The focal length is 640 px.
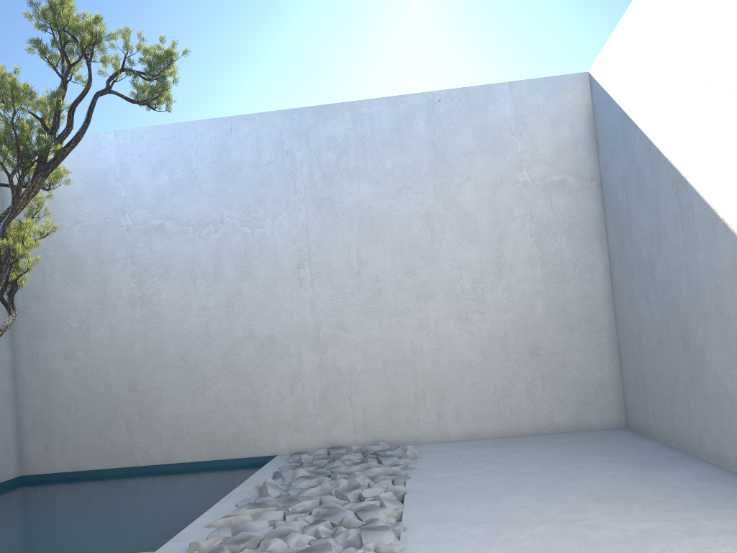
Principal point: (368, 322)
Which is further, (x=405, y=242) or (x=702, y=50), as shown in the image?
(x=405, y=242)

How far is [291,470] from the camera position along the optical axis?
4.17 metres

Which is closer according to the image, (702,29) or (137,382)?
(702,29)

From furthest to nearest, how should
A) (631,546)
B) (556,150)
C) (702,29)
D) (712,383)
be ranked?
(556,150)
(712,383)
(702,29)
(631,546)

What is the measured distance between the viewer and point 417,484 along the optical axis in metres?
3.54

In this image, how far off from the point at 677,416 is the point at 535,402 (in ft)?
3.98

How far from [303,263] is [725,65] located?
3.14m

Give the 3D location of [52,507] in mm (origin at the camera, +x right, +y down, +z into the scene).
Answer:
(-2031, 1184, 4087)

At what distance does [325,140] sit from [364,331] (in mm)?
1558

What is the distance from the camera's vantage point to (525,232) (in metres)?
4.94

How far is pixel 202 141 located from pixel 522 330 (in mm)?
2979

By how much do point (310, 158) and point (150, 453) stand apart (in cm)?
270

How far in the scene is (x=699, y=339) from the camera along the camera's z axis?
11.2ft

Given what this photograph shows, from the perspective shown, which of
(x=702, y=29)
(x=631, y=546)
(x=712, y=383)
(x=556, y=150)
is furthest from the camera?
(x=556, y=150)

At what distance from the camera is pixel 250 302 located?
16.7 ft

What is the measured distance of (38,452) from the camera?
5.21m

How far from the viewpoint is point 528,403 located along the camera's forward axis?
490 cm

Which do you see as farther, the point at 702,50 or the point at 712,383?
the point at 712,383

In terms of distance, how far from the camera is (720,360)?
3217 millimetres

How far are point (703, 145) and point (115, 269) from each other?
14.0ft

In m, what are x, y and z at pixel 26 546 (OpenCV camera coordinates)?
(-1.71, 1.12, 3.20)

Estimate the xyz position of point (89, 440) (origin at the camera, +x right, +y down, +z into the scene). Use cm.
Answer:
(-227, 96, 518)

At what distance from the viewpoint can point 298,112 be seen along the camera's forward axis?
16.8 ft
